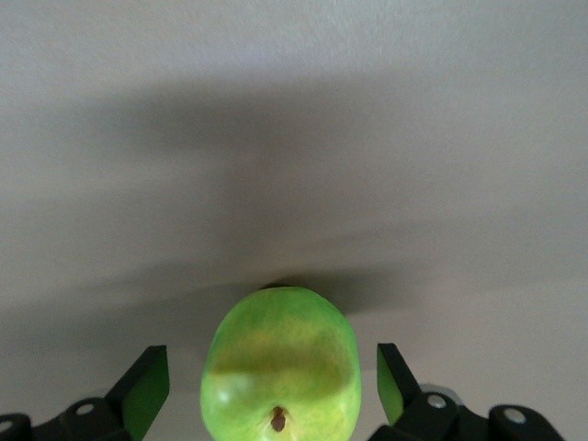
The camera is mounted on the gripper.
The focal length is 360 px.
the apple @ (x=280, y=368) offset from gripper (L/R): 0.004 m to the right
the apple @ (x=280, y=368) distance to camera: 0.151 m
